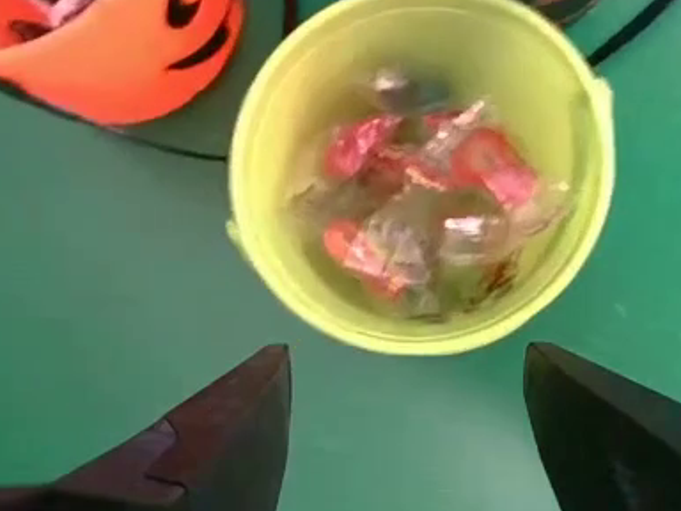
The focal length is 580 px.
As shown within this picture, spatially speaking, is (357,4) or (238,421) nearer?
(238,421)

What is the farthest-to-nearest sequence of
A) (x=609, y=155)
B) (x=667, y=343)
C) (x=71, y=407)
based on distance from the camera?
1. (x=71, y=407)
2. (x=667, y=343)
3. (x=609, y=155)

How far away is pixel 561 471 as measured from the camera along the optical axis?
0.297ft

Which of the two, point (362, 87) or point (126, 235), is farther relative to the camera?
point (126, 235)

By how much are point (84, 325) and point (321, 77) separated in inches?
8.68

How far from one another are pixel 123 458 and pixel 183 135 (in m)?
0.33

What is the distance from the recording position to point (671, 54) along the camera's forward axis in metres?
0.32

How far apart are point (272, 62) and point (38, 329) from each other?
0.795ft

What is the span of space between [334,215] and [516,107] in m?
0.10

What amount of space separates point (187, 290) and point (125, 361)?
0.191 ft

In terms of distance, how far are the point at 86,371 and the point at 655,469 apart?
35.4 centimetres

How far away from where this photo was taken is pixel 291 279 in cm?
24.2

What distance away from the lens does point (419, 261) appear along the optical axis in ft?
0.84

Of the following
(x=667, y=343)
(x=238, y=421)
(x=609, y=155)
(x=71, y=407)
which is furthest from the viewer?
(x=71, y=407)

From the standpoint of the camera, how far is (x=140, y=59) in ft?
0.91

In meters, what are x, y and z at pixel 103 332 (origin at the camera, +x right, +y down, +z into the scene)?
(-0.146, 0.048, 0.359)

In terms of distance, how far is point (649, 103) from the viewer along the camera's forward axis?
12.67 inches

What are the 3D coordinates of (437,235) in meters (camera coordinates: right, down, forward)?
(0.043, -0.009, 0.253)

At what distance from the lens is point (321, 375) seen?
33.5 cm

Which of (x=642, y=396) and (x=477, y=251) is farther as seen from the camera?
(x=477, y=251)

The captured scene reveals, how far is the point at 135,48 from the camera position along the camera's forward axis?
0.27m

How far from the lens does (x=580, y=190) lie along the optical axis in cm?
22.4

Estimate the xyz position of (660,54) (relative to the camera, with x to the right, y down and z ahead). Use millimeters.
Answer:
(183, -115, 324)
